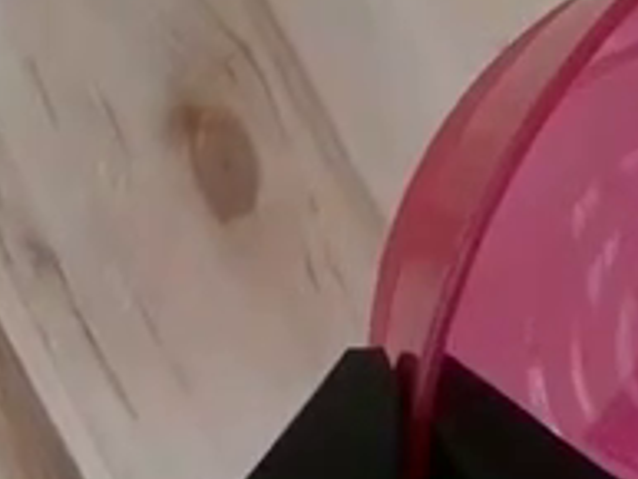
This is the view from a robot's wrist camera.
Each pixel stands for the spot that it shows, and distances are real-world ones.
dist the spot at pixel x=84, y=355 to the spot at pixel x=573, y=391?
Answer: That's roughly 16.0 centimeters.
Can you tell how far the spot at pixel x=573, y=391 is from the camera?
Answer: Roughly 12.7 centimeters.
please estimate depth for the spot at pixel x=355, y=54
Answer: 27.8 centimeters or so.
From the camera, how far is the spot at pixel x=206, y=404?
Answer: The depth is 26.9 centimeters.
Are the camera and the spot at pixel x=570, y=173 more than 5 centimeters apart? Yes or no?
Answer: yes
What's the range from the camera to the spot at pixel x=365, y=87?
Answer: Estimated at 27.9 centimeters.
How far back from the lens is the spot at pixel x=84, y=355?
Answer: Roughly 26.0 centimeters.
